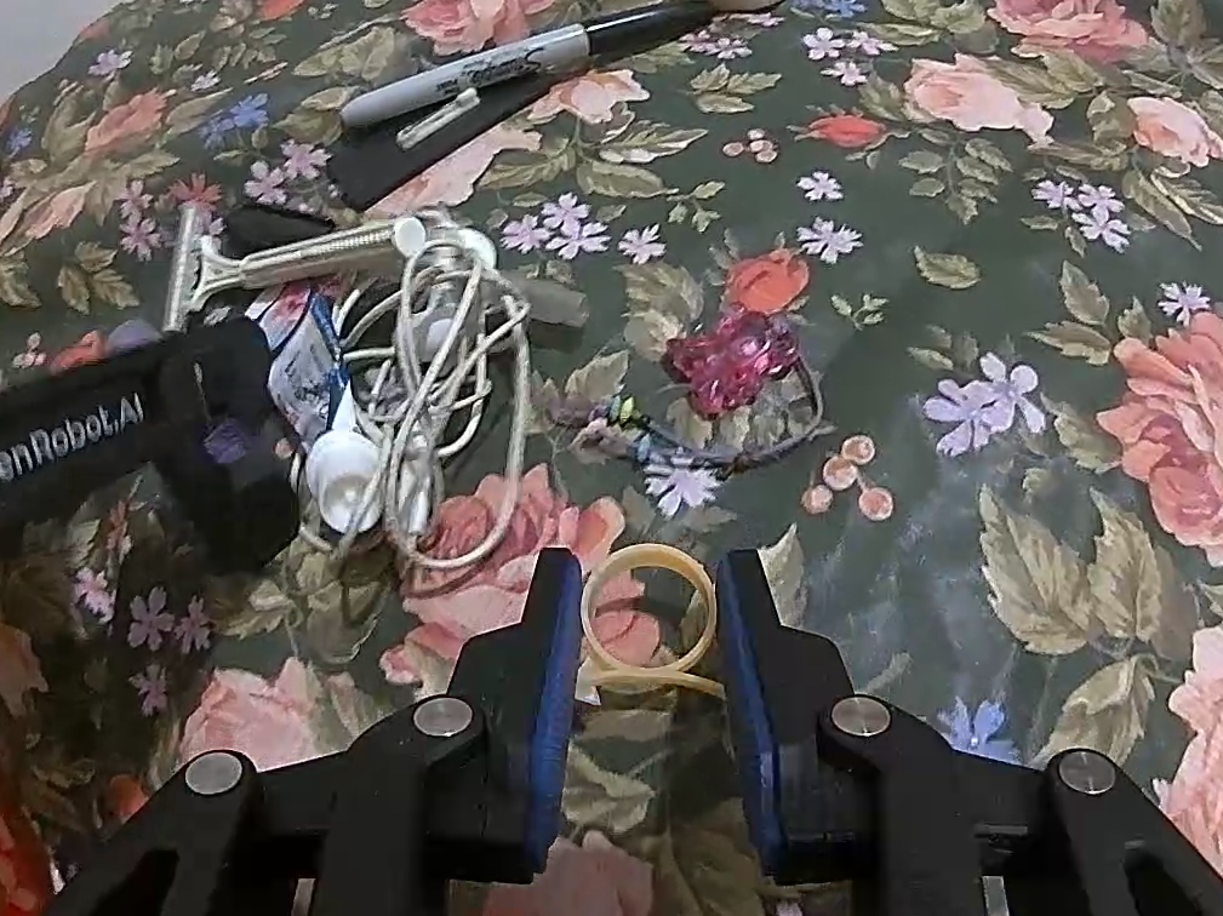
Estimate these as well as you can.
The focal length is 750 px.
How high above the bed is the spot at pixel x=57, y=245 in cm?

3.7

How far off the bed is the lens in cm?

13.7

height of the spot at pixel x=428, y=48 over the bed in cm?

2.0

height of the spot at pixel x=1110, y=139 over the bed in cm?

0.0

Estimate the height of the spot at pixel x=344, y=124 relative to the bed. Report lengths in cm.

1.6

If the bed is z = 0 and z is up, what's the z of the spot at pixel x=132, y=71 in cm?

3.5

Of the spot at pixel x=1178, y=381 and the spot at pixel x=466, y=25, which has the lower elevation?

spot at pixel x=1178, y=381

